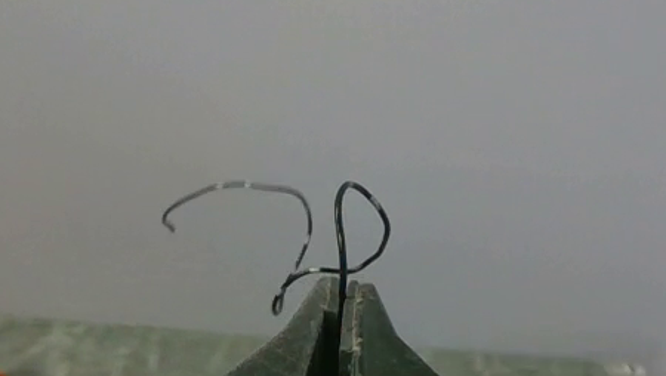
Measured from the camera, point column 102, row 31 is 56.0 centimeters away.
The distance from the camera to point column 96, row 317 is 79.9 centimeters.
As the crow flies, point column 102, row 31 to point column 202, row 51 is 8.3 centimeters.
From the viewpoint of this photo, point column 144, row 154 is 64.0 centimeters away.
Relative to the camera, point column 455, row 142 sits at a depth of 60.7 centimeters.
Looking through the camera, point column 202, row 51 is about 56.6 centimeters away.
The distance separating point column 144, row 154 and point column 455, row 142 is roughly 30.1 centimeters.
